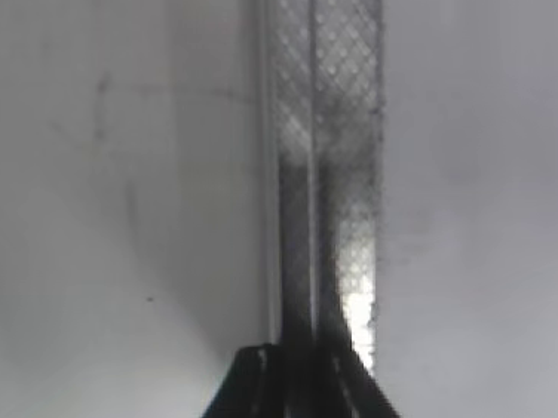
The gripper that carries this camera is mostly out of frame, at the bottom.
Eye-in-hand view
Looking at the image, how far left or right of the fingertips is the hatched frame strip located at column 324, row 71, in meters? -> right by 0.005
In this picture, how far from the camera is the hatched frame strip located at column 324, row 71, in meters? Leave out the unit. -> 0.106
